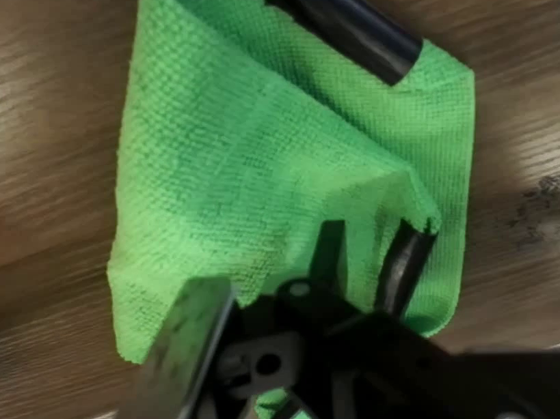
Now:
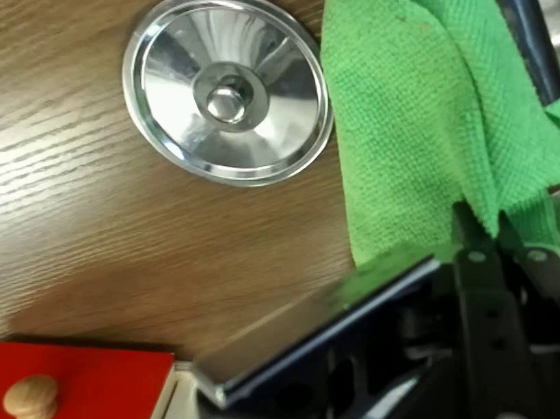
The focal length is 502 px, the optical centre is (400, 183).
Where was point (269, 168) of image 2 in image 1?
out of view
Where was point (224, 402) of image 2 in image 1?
on the gripper
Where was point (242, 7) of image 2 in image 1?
out of view
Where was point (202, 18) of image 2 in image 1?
out of view
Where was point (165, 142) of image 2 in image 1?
out of view
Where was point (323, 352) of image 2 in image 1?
on the gripper
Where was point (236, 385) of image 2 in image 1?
on the gripper
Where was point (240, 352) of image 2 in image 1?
on the gripper
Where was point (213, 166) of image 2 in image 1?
out of view
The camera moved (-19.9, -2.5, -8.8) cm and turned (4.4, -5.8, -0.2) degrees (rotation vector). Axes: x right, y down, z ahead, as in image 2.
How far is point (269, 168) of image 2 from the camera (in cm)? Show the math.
Match in image 1: out of view, so can't triangulate
Estimated depth ≈ 26.0 cm
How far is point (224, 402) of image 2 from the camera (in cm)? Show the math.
Match in image 1: it moves with the camera, so can't triangulate
Estimated depth ≈ 8.2 cm
